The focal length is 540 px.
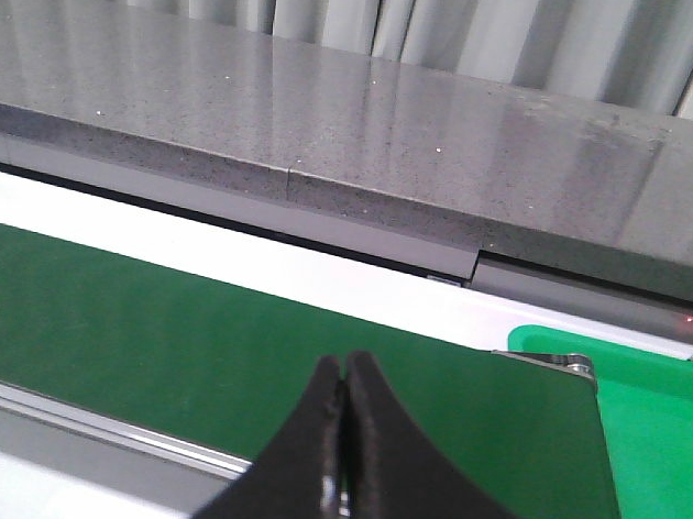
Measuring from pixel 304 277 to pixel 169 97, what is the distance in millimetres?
329

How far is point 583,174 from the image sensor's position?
702 mm

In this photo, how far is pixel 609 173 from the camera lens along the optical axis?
72.1cm

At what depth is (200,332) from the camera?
1.293 feet

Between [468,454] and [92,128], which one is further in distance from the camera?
[92,128]

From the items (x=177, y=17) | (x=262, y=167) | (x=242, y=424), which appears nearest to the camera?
(x=242, y=424)

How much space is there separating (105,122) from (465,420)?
509mm

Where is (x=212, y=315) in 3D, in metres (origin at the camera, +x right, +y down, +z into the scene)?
(-0.101, 0.042, 0.412)

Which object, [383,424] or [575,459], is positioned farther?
[575,459]

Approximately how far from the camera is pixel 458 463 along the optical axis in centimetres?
33.1

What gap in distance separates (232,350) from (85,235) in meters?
0.30

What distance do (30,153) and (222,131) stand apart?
233 millimetres

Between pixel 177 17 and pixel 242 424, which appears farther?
pixel 177 17

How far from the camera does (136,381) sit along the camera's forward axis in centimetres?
34.9

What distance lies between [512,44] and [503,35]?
0.98 inches

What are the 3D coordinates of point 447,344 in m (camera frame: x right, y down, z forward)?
(0.078, 0.066, 0.420)

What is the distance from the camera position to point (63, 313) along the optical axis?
391 millimetres

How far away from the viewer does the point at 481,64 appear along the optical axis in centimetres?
107.4

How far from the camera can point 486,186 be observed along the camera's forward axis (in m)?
0.62

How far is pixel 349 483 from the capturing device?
8.8 centimetres

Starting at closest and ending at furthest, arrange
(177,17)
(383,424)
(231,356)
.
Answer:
(383,424), (231,356), (177,17)

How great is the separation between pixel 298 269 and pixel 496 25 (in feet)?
2.35

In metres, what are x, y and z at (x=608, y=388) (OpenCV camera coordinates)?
(0.239, 0.118, 0.502)
